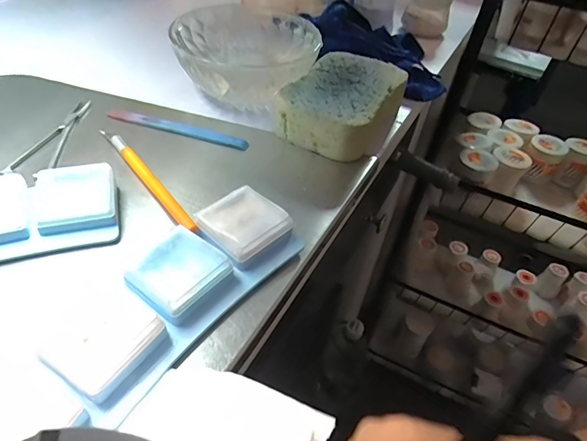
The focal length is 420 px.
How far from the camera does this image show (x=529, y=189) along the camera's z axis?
2.281ft

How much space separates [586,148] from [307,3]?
506 millimetres

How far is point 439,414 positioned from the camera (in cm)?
95.5

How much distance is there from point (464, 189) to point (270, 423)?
1.833ft

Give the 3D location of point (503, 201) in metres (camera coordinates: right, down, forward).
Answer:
(0.298, -0.027, 0.602)

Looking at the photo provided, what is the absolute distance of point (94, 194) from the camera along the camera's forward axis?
9.85 inches

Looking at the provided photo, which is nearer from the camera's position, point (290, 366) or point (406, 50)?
point (406, 50)

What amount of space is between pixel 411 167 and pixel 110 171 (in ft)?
0.973

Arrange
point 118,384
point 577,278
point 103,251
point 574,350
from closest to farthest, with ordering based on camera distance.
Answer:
1. point 118,384
2. point 103,251
3. point 574,350
4. point 577,278

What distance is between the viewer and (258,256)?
9.32 inches

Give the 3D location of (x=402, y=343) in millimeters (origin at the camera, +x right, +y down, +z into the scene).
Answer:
(240, 271, 937)

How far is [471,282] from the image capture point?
860 millimetres

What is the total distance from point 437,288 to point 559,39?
20.22 inches

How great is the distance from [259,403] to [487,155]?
598 millimetres

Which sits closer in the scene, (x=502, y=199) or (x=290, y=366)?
(x=502, y=199)

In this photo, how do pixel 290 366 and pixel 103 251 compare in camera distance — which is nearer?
pixel 103 251

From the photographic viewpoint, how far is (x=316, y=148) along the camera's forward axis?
319mm

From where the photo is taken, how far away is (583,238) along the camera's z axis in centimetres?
58.7

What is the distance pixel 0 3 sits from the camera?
0.514 metres

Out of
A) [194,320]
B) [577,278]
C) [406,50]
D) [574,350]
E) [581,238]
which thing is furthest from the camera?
[577,278]

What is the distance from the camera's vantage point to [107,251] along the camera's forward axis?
0.238m

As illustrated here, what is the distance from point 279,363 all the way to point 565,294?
59.9cm

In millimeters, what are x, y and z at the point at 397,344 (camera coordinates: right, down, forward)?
(231, 274, 942)
